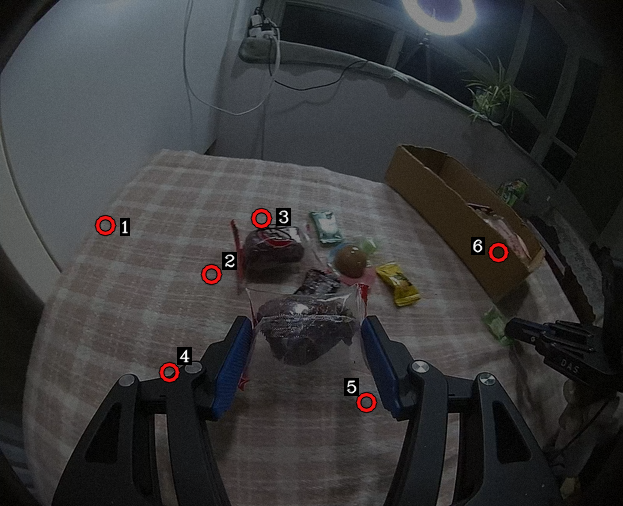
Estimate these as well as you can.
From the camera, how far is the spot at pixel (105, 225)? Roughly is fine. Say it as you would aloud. Seven inches.
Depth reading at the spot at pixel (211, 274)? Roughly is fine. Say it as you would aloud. Seven inches.
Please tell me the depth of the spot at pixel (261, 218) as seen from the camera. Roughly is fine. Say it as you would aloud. Nine inches.
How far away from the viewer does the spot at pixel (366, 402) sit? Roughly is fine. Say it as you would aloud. Five inches.
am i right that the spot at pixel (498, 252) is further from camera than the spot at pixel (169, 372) Yes.
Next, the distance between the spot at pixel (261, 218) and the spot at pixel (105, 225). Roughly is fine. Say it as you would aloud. Seven inches.
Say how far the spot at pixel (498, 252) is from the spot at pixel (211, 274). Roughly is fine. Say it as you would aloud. Eleven inches.
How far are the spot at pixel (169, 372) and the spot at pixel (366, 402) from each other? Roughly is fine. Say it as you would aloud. Five inches.
